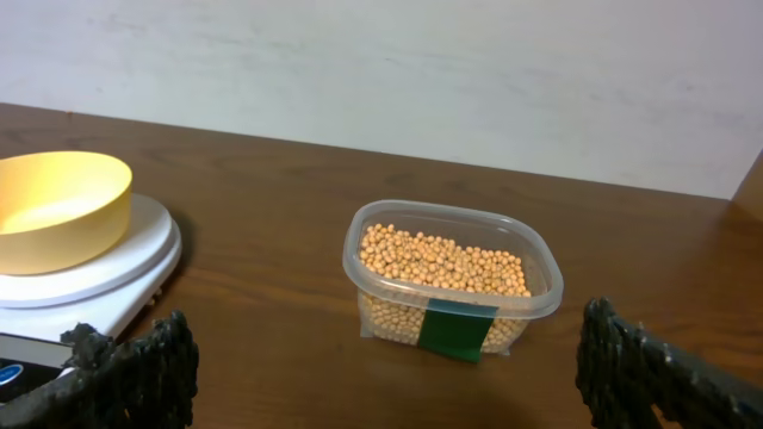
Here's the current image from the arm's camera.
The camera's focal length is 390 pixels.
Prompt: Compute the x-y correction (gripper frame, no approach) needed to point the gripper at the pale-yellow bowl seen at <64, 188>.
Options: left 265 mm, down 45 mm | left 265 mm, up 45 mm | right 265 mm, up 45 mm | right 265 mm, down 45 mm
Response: left 265 mm, down 45 mm

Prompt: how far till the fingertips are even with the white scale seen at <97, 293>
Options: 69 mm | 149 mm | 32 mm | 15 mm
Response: 149 mm

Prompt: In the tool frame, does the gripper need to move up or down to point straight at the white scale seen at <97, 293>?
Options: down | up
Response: down

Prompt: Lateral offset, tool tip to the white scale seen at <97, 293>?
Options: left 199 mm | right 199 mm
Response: left 199 mm

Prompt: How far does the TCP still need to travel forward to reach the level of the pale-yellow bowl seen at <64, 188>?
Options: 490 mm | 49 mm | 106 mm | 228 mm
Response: 228 mm

